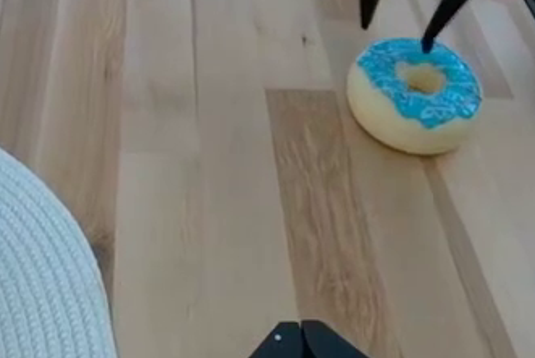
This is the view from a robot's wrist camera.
**Question:** Please state how far the blue-iced donut @ 411,88 has to travel left/right, up/down and forward/back, in directions relative to the camera, to get to the small blue donut @ 433,110. Use metres. A rough figure will do. Positive means right and down and forward.
**Answer:** [0.01, 0.02, -0.02]

**Question:** Is the blue-iced donut @ 411,88 too wide for the fingers, given they open to 0.14 m? Reply YES or NO.
**Answer:** NO

